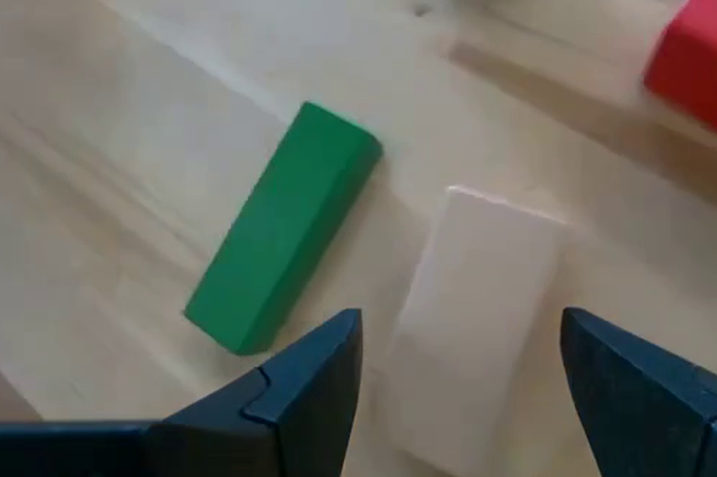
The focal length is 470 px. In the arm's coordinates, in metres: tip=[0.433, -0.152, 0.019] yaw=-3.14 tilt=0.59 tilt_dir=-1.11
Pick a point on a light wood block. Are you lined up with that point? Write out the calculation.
Light wood block: at (475, 321)
Where the gripper would land: (468, 326)
Gap right in the image ~ 0.002 m
Gap up in the image ~ 0.001 m
Image right, in the arm's axes = (cos(yaw), sin(yaw)) = (cos(-3.14), sin(-3.14)) = (-1.000, -0.002)
Image up, in the arm's axes = (-sin(yaw), cos(yaw)) = (0.002, -1.000)
Move = gap right * image right + gap up * image up = 0.002 * (-1.000, -0.002) + 0.001 * (0.002, -1.000) = (-0.002, -0.001) m
Goal = tip + move = (0.433, -0.152) + (-0.002, -0.001) = (0.431, -0.153) m
Length of the move = sqrt((-0.002)**2 + (-0.001)**2) = 0.002 m
Lined up (within 0.02 m)? 0.002 < 0.02, so yes
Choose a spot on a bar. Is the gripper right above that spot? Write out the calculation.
Bar: at (286, 227)
Where the gripper would land: (468, 326)
Gap right in the image ~ -0.056 m
Gap up in the image ~ 0.029 m
Image right, in the arm's axes = (cos(yaw), sin(yaw)) = (cos(-3.14), sin(-3.14)) = (-1.000, -0.002)
Image up, in the arm's axes = (-sin(yaw), cos(yaw)) = (0.002, -1.000)
Move = gap right * image right + gap up * image up = -0.056 * (-1.000, -0.002) + 0.029 * (0.002, -1.000) = (0.056, -0.029) m
Goal = tip + move = (0.433, -0.152) + (0.056, -0.029) = (0.489, -0.181) m
Length of the move = sqrt(0.056**2 + (-0.029)**2) = 0.063 m
Lined up (within 0.02 m)? 0.063 >= 0.02, so no
